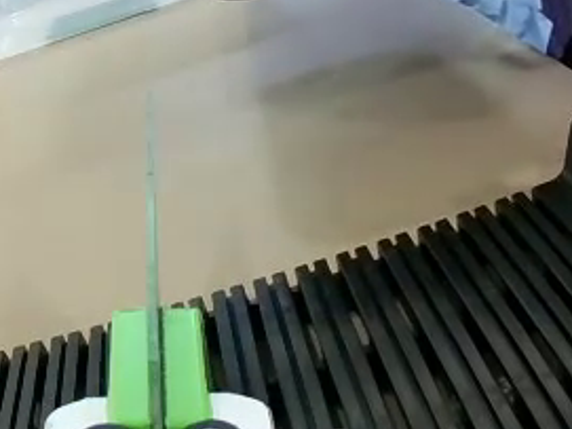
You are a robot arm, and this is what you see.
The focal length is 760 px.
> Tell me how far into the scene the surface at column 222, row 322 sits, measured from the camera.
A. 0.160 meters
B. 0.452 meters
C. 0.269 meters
C. 0.269 meters
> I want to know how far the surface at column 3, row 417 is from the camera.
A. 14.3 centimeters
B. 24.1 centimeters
B. 24.1 centimeters
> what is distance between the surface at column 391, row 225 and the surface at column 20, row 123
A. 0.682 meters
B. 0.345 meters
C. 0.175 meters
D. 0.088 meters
B. 0.345 meters
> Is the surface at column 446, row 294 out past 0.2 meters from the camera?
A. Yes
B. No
A. Yes
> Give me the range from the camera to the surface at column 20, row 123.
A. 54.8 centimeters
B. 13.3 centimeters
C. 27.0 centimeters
A. 54.8 centimeters
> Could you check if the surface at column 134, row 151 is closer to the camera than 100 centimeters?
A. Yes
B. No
A. Yes
